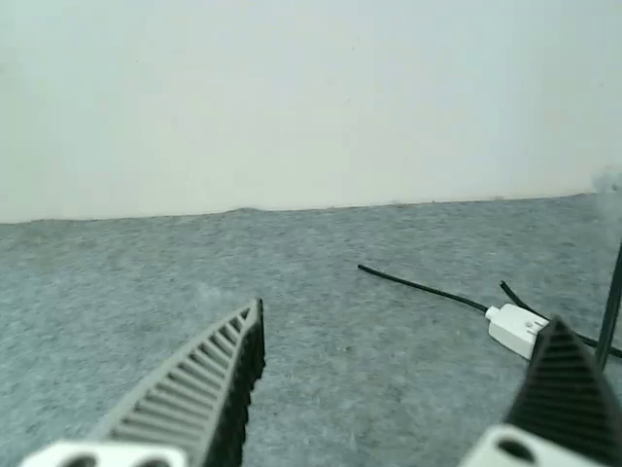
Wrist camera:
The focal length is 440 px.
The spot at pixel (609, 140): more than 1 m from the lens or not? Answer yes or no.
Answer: no
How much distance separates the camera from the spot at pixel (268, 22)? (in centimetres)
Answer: 43.3 cm, roughly.
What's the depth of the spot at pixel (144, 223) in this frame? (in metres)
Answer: 0.536 m.
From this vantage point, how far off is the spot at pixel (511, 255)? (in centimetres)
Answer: About 44.7 cm from the camera.
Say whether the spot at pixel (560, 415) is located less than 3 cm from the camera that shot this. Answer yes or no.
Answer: no
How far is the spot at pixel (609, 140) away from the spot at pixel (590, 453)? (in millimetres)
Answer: ~535 mm
